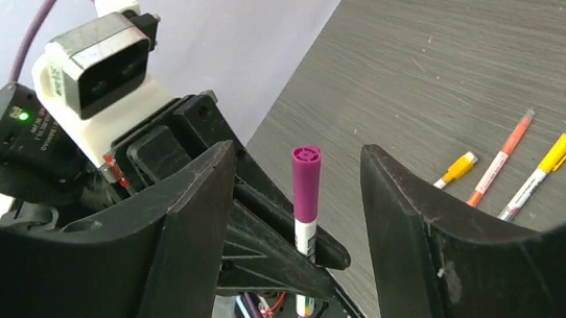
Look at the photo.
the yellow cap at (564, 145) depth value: 384 mm
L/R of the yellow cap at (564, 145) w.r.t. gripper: right
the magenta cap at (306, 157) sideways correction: right: 4 mm
